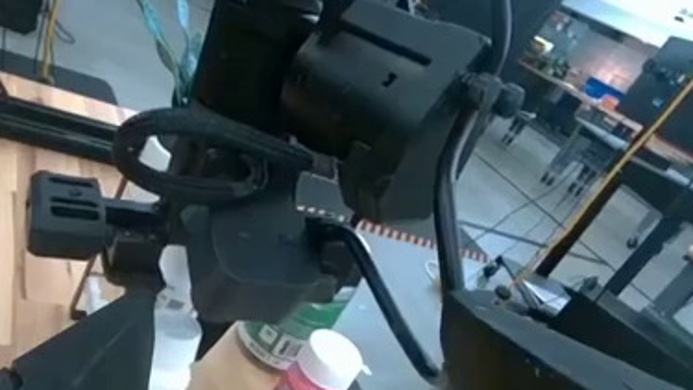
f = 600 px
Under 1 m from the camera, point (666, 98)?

Nope.

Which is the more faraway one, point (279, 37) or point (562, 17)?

That's point (562, 17).

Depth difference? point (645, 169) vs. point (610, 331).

The gap is 0.76 m.

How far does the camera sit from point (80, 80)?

I'd say 2.75 m.

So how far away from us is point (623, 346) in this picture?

Around 2.05 m.

